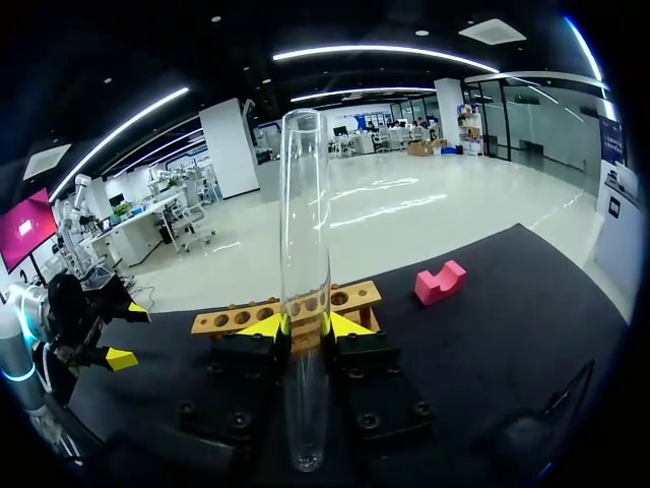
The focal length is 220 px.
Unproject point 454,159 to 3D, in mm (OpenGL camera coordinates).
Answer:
(3610, 1971, -4303)

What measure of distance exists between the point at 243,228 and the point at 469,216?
120.28 inches

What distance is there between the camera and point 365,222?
8.077 ft

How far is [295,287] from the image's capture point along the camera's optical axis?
0.097m

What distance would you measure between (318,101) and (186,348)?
6749mm

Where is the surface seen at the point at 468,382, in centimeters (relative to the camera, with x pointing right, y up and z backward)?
(18.5, -17.2, -15.6)

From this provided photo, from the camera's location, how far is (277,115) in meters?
5.357

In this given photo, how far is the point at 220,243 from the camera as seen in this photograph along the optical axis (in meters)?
2.724

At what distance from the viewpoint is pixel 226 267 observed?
2.138m

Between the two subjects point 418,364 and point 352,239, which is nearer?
point 418,364

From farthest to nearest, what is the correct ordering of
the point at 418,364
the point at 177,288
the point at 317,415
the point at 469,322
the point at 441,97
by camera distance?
the point at 441,97 > the point at 177,288 > the point at 469,322 > the point at 418,364 > the point at 317,415

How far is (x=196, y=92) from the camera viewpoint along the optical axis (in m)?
3.140

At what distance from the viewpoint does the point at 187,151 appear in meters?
5.137

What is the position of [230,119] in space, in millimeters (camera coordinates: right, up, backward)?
(-1911, 2749, -4227)

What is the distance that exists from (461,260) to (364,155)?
20.406ft

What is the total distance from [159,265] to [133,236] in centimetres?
97.8

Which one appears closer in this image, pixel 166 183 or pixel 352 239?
pixel 352 239

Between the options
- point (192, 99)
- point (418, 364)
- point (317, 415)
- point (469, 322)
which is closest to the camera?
point (317, 415)

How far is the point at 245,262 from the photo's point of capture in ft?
7.079

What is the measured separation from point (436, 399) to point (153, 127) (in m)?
6.209

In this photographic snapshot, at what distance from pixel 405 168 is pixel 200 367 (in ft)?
15.546

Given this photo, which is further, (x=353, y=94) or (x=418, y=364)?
(x=353, y=94)

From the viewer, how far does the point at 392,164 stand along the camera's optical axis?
457.5 cm
